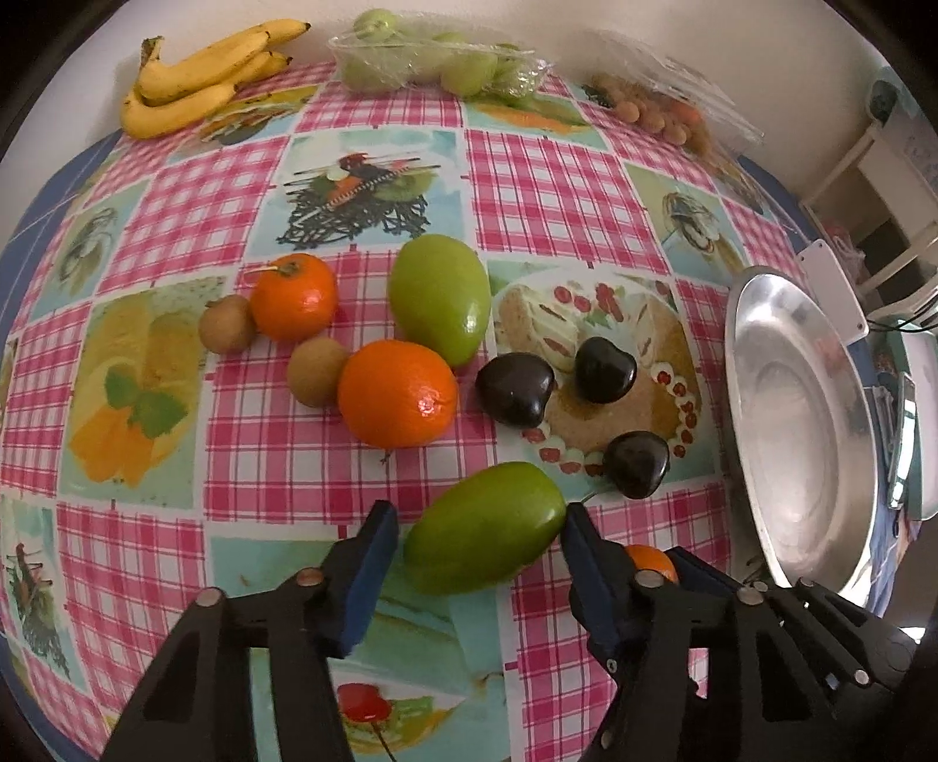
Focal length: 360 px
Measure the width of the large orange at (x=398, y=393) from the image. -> 3.8 cm
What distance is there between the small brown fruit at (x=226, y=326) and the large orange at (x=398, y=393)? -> 8.0 cm
